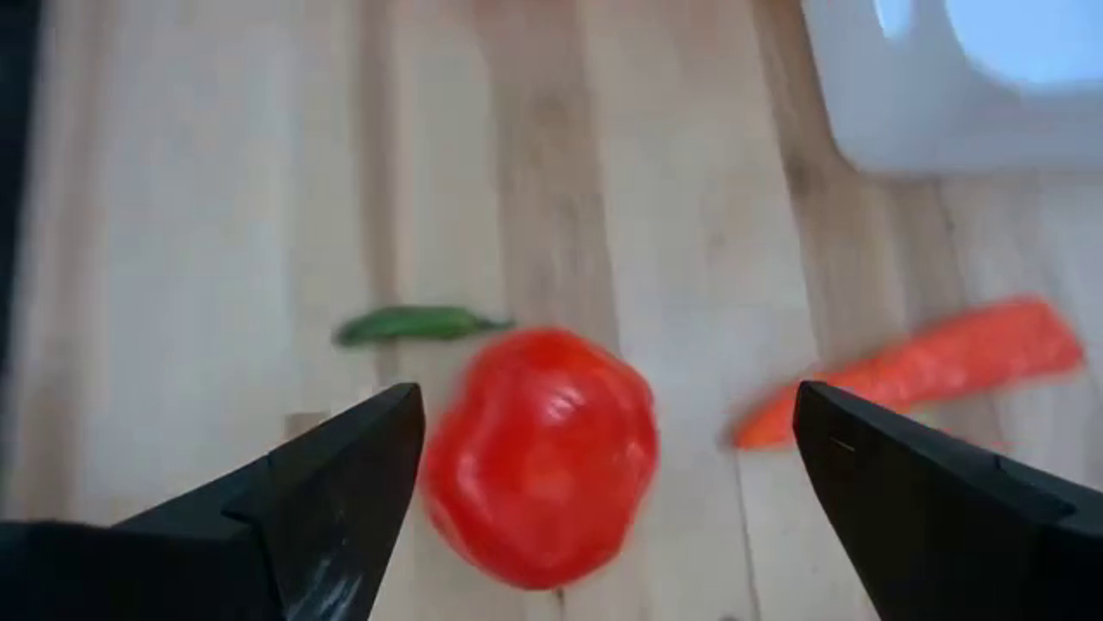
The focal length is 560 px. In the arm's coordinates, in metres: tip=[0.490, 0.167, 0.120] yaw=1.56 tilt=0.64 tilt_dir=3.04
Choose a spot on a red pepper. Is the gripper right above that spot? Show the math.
Red pepper: at (542, 452)
Spot straight below the gripper: (580, 433)
Gap right in the image ≈ -0.011 m
Gap up in the image ≈ -0.006 m
Image right, in the arm's axes = (cos(yaw), sin(yaw)) = (cos(1.56), sin(1.56)) = (0.011, 1.000)
Image up, in the arm's axes = (-sin(yaw), cos(yaw)) = (-1.000, 0.011)
Move = gap right × image right + gap up × image up = -0.011 × (0.011, 1.000) + (-0.006) × (-1.000, 0.011) = (0.006, -0.011) m
Goal = tip + move = (0.490, 0.167) + (0.006, -0.011) = (0.496, 0.156) m
Length of the move = √(0.006² + (-0.011)²) = 0.013 m
Lined up (within 0.02 m)? 0.013 < 0.02, so yes
